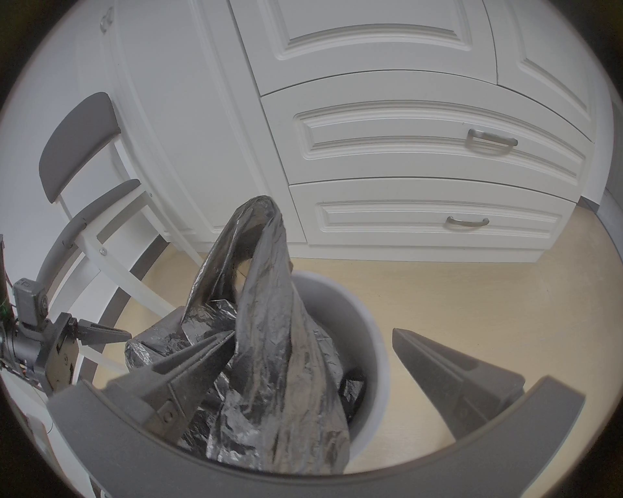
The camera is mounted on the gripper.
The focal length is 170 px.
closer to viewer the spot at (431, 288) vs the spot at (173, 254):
the spot at (431, 288)
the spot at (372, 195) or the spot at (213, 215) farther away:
the spot at (213, 215)
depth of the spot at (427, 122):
0.192 m
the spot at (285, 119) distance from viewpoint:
0.246 m
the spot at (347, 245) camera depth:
0.454 m
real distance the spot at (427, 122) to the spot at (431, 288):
0.376 m
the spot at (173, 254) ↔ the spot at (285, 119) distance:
0.948 m
